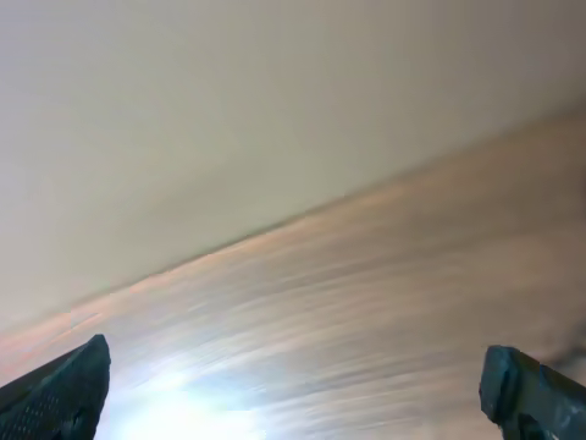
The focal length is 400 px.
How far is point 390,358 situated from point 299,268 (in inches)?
6.52

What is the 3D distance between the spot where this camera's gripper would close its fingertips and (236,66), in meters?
0.333

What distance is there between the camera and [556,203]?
42.7 centimetres

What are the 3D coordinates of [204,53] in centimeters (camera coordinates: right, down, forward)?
(-7.9, -15.0, 35.6)

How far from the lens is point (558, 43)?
1.276 feet

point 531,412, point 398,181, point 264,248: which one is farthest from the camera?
point 264,248

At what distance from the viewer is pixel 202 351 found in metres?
0.527

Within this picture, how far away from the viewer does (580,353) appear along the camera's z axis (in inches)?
13.83

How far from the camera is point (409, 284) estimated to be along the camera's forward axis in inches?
17.81

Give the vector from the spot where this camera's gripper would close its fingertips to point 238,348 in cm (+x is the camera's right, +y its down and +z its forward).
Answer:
(-7.1, 12.9, 41.0)

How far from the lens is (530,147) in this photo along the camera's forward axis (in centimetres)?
47.3

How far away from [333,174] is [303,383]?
0.253 meters

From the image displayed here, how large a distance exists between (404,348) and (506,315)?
0.107m

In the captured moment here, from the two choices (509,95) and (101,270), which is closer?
(509,95)

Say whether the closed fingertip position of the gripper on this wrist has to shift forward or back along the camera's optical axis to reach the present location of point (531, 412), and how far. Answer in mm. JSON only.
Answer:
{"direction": "back", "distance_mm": 18}

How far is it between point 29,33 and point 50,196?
208mm

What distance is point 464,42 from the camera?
37.7 cm

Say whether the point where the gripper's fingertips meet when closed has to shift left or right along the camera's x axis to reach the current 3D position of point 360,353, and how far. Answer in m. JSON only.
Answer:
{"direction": "right", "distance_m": 0.073}

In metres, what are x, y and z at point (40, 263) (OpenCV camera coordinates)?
(-0.367, 0.063, 0.581)

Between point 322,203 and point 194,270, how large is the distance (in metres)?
0.222

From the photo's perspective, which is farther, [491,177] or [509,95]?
[491,177]

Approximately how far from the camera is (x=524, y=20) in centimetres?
36.5

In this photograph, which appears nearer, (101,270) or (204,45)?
(204,45)

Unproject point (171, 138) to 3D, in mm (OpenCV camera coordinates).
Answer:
(-131, -88, 430)

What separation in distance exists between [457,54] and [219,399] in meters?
0.467

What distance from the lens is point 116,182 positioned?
0.472m

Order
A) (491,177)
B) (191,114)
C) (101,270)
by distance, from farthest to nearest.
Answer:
(101,270), (491,177), (191,114)
